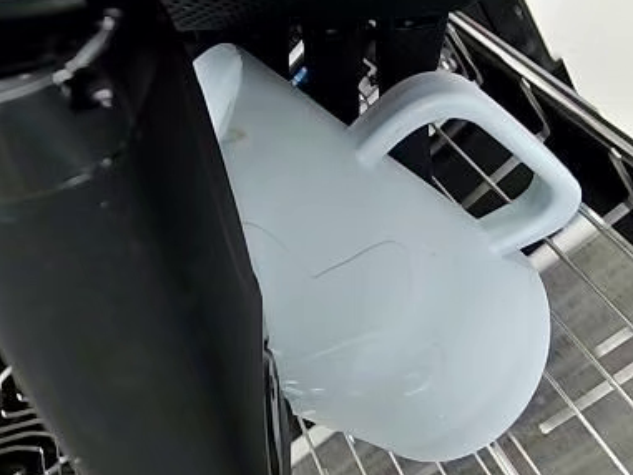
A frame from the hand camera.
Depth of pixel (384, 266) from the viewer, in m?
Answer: 0.119 metres.
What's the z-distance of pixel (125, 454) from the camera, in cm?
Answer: 7.4 centimetres, roughly.
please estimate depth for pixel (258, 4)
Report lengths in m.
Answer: Somewhere near 0.076 metres.
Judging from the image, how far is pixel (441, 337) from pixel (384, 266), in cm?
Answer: Straight line: 2.9 centimetres.
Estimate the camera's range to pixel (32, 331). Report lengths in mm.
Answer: Depth: 62 millimetres.
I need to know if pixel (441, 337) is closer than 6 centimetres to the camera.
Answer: no
